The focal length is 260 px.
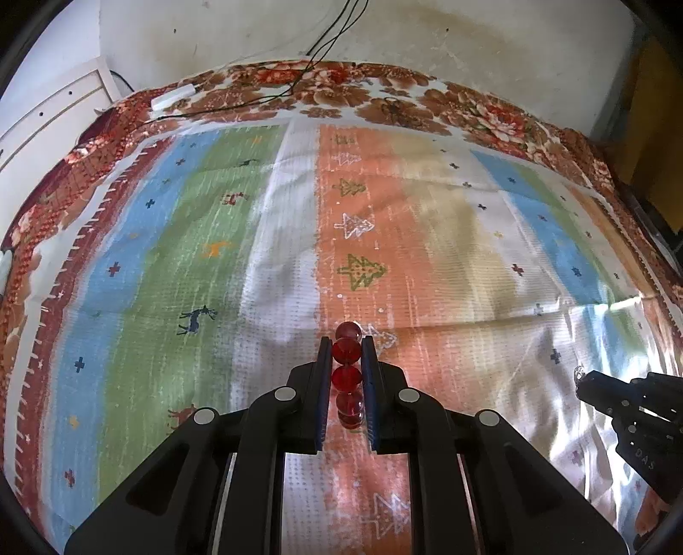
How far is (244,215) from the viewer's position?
26.9cm

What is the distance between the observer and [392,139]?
42.6cm

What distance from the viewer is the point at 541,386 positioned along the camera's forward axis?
18.3cm

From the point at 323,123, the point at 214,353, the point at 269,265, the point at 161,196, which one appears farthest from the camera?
the point at 323,123

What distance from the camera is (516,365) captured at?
0.640 ft

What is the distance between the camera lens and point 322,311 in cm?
21.3

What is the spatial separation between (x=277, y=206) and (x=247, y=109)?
38.6cm

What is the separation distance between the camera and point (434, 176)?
0.365 m

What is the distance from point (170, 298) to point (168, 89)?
80.1cm

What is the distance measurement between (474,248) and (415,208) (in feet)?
0.290

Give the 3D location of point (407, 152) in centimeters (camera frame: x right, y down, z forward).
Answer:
(10.5, -22.1, 40.2)

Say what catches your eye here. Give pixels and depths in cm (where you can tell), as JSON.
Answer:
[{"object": "striped cloth", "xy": [427, 256], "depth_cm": 26.2}, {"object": "white power strip", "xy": [173, 96], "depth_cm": 49.3}, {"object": "red bead bracelet", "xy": [347, 378]}]

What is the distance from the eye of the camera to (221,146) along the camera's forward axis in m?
0.365

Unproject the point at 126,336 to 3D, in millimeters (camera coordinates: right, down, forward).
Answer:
(-194, 48, 168)

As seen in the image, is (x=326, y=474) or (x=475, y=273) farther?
(x=475, y=273)

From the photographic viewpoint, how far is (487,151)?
49.3 centimetres

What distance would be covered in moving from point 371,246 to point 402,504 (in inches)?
9.11

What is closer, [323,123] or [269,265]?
[269,265]
